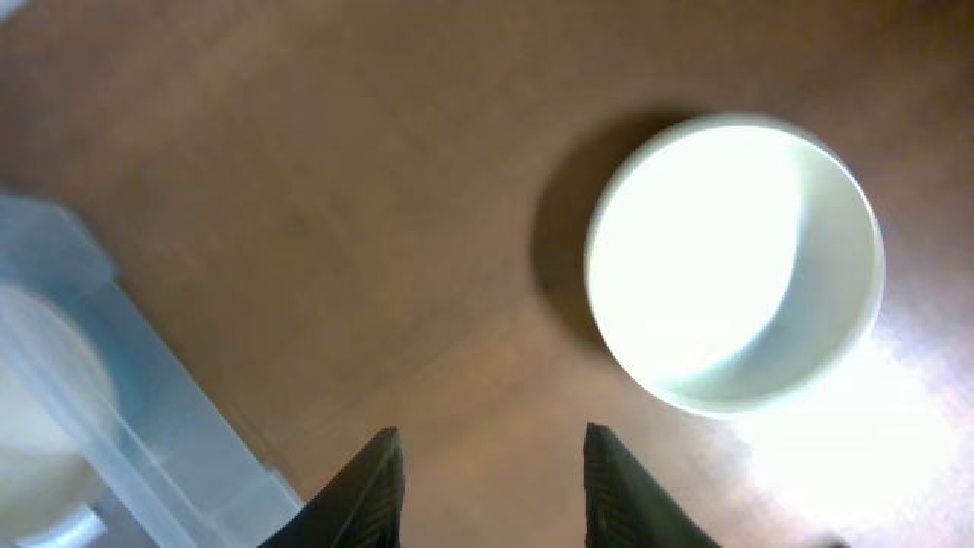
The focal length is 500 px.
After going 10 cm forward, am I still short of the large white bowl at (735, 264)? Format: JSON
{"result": true}
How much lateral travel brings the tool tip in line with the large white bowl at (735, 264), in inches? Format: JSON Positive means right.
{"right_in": 7.7}
